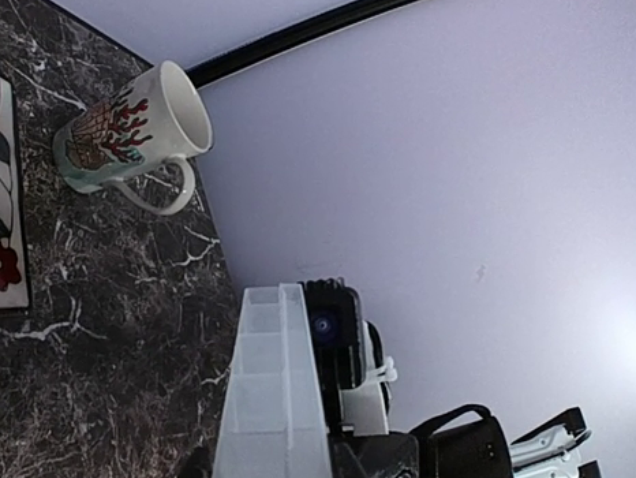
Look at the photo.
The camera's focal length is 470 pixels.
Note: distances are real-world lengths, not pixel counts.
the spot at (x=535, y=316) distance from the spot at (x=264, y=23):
68.3 centimetres.
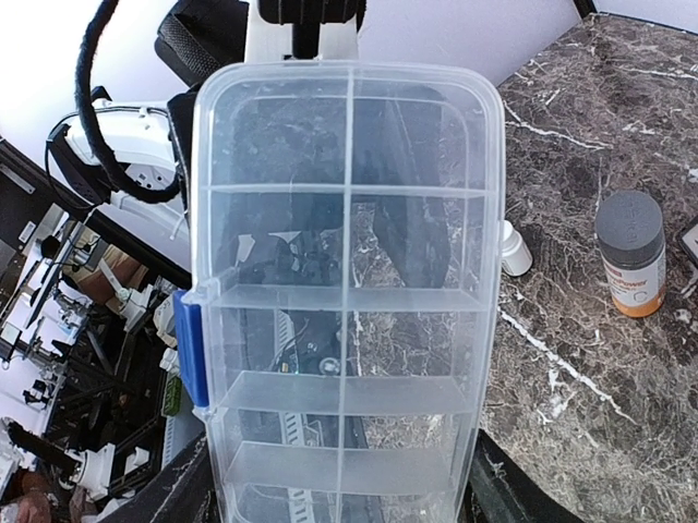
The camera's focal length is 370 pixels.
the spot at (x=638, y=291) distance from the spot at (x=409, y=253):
25.8 centimetres.
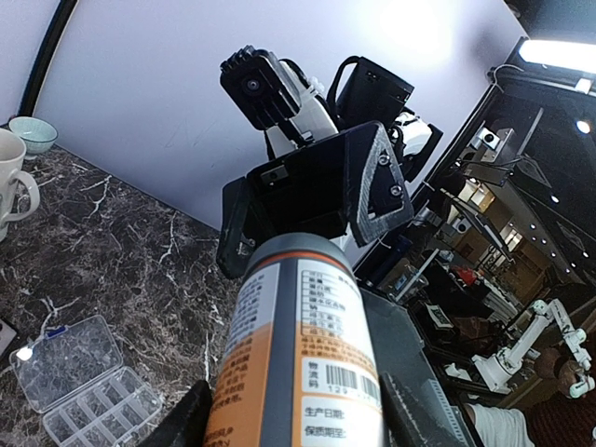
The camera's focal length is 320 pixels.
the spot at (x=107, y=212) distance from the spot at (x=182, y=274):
18.8 centimetres.
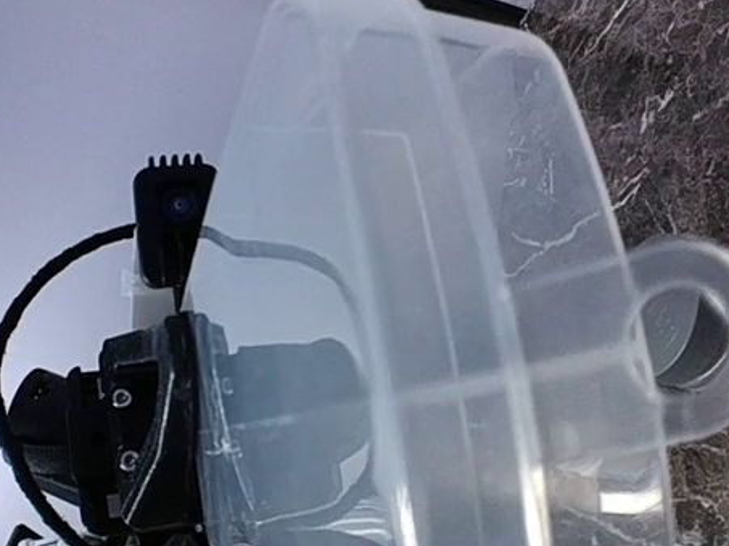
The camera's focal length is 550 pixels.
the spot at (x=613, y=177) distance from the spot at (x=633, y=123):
4.6 centimetres.
